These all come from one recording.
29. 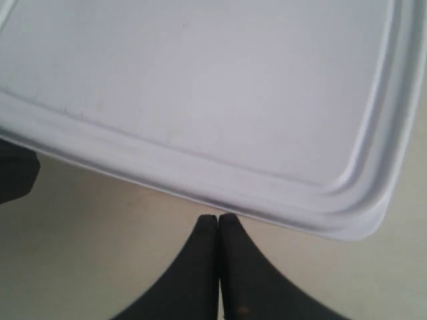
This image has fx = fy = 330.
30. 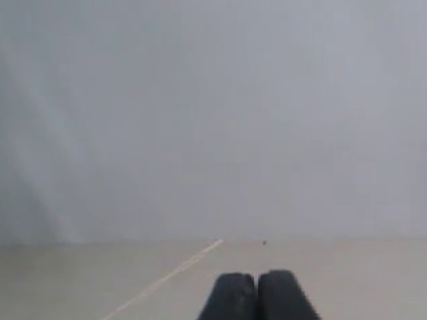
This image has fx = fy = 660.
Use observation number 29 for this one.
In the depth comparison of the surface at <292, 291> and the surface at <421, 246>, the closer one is the surface at <292, 291>.
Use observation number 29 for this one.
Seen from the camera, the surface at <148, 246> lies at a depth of 175 mm.
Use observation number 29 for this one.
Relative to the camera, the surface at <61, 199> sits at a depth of 187 mm.
